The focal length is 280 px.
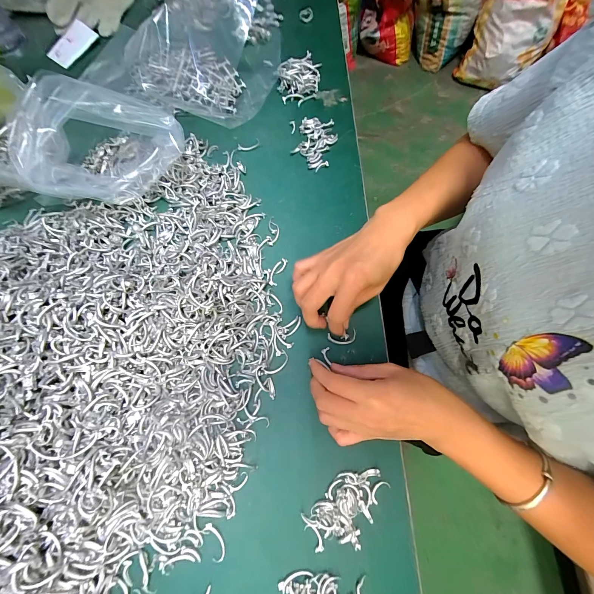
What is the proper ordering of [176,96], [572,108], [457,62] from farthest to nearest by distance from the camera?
1. [457,62]
2. [176,96]
3. [572,108]

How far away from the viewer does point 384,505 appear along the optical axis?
26.1cm

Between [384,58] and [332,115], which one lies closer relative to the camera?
[332,115]

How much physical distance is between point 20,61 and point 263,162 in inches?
18.09

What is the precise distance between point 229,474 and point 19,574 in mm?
159

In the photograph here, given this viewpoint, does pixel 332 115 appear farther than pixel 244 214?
Yes

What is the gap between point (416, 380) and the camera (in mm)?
248

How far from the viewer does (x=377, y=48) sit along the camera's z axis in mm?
1447

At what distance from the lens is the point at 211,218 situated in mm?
346

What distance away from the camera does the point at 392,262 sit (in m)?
0.276

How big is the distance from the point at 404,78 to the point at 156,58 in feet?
4.866

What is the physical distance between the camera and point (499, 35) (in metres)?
1.261

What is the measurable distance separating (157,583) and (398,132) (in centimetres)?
160.7

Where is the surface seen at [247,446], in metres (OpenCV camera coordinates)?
(-0.049, 0.147, 0.280)

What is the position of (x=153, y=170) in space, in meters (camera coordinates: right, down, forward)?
(-0.178, -0.156, 0.352)

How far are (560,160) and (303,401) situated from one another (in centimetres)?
27.9

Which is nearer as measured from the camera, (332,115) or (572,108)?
(572,108)

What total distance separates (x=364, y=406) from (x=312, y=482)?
10.3 cm

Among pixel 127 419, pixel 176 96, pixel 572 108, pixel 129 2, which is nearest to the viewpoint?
pixel 572 108

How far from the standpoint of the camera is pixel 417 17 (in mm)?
1351

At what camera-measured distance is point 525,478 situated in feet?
0.786

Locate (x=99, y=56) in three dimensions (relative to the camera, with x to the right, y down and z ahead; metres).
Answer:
(-0.301, -0.366, 0.433)

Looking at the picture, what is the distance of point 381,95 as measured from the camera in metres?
1.412
